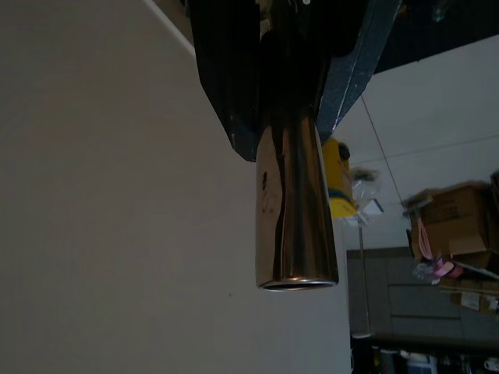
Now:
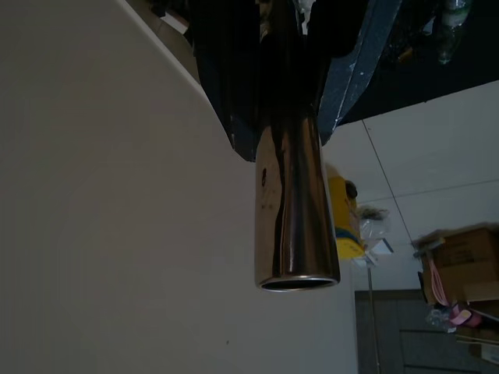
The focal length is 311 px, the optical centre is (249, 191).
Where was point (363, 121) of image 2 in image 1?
hidden
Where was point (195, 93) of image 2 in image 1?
[189, 56]
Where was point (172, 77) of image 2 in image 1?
[166, 40]
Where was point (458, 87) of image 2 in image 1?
[451, 46]
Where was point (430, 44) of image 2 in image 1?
[425, 0]
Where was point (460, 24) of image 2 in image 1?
out of view
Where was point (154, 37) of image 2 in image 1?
out of view
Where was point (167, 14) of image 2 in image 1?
out of view
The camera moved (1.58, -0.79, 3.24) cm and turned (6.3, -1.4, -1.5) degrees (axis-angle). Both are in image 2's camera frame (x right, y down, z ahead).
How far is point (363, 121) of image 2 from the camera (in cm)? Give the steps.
In image 1: hidden, so can't triangulate
Depth ≈ 110.5 cm
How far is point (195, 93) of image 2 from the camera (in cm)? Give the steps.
In image 1: (189, 56)
Lens distortion: small
Corrected for the turn = (189, 56) rotated by (-6.3, 1.4, 1.5) degrees = (202, 94)
Shift in x = 202 - 195 = 7 px, too small to triangulate
Depth ≈ 92.0 cm
